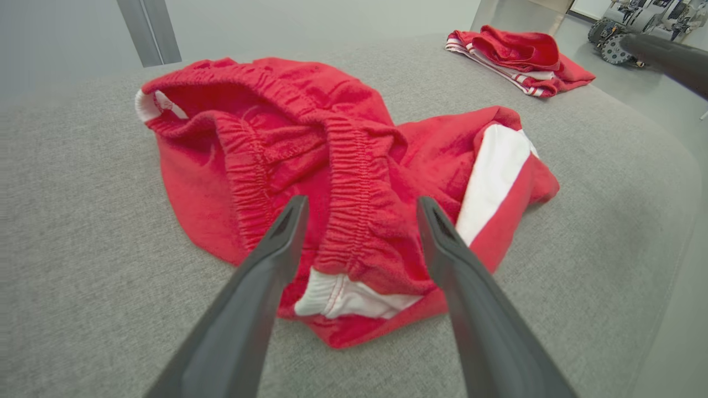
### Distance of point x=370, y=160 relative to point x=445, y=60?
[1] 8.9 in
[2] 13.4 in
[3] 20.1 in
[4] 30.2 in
2

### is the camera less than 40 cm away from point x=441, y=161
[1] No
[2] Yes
2

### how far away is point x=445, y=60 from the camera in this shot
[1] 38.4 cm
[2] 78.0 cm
1

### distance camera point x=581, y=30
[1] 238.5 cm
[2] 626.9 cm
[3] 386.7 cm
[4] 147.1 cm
1

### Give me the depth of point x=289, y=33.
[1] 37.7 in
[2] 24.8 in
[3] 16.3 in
2

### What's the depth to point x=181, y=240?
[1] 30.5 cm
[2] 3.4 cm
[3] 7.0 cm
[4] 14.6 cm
4

